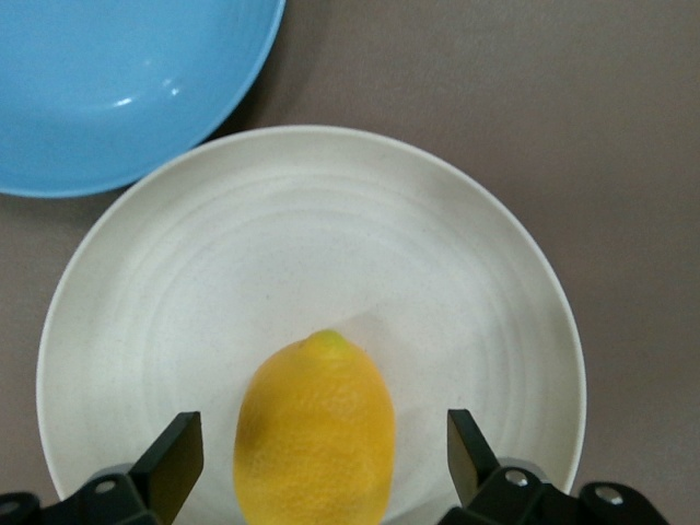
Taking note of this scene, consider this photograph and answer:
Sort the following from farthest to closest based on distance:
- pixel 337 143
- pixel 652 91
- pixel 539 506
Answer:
pixel 652 91, pixel 337 143, pixel 539 506

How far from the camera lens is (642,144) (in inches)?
7.62

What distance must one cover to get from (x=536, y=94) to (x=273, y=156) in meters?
0.123

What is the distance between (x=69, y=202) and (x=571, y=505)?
22.0 cm

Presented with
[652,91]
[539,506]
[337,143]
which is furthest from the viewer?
[652,91]

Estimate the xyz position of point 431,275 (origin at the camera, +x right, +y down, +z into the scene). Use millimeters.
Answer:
(35, 5, 186)

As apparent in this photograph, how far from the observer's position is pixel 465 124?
0.195 metres

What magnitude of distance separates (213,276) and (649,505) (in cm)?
16.5

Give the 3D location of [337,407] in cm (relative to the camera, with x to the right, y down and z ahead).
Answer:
(-0.5, 5.0, 14.8)

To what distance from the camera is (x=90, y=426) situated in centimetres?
17.3

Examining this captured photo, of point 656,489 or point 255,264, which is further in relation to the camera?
point 656,489

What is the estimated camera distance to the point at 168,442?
0.126 meters

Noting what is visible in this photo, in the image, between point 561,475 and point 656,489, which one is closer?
point 561,475

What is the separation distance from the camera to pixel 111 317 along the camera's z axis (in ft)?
0.576

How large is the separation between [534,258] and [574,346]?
40mm

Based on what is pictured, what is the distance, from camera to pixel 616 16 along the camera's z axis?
7.40 inches

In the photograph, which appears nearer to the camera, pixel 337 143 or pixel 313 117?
pixel 337 143

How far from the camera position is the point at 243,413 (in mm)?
159

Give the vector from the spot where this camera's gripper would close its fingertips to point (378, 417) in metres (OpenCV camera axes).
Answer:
(0.021, -0.003, -0.007)

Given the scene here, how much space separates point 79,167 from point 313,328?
116 mm

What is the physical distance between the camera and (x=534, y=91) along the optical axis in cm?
19.3

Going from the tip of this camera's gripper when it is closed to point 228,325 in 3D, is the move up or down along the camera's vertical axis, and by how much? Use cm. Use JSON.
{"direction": "up", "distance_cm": 3.3}

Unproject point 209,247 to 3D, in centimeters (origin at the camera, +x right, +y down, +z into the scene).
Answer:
(-6.2, -0.7, 18.4)

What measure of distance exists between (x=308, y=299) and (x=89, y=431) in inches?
4.15

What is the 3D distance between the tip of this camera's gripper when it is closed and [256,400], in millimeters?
28

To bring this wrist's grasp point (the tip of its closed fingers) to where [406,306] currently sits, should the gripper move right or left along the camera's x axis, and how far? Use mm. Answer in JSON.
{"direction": "right", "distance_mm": 35}

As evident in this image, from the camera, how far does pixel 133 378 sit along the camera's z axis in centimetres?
18.3
